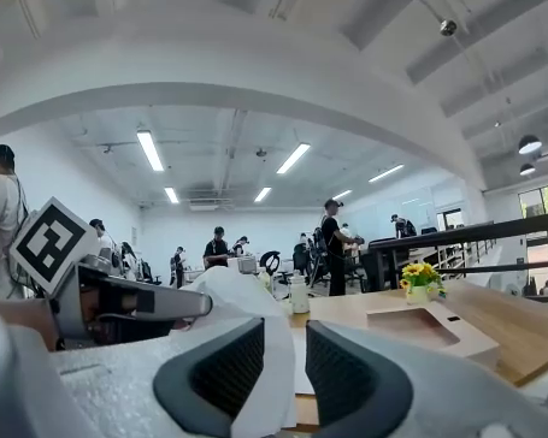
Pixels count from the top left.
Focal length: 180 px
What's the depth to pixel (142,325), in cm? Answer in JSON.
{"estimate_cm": 13}

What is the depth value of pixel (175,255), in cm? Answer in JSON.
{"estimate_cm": 537}

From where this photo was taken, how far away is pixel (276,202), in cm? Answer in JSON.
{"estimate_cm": 616}

